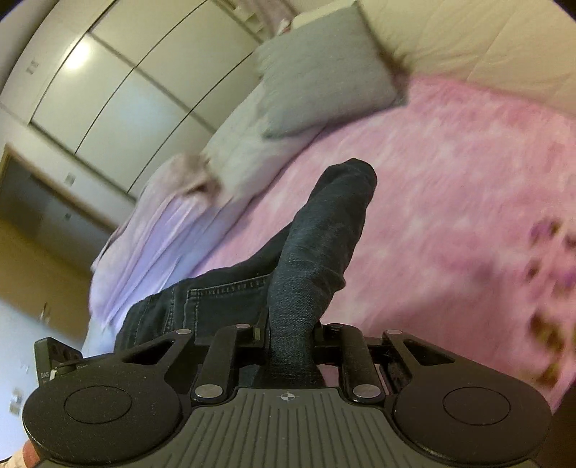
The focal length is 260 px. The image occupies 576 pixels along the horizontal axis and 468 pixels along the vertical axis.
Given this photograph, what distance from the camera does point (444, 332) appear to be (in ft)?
0.981

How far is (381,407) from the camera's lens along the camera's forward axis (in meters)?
0.051

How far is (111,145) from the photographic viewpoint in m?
1.705

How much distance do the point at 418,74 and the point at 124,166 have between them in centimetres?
213.9

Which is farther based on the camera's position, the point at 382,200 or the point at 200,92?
the point at 200,92

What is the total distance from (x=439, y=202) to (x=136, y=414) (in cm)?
48.8

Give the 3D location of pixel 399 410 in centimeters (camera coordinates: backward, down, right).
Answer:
(-4.6, 3.7, 2.5)

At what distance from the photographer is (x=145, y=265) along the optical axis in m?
0.841

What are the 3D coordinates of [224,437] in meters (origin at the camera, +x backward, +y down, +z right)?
(-0.040, 0.038, -0.012)

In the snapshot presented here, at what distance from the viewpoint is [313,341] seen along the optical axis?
0.317 feet

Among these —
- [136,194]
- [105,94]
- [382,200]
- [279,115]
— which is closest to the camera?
[382,200]

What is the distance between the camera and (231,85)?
1796 millimetres

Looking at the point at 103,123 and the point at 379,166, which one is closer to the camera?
the point at 379,166

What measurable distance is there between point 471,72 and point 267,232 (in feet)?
2.266

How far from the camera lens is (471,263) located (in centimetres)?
31.7

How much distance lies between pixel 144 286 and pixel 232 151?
595 mm

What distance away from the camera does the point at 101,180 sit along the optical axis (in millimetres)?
1797
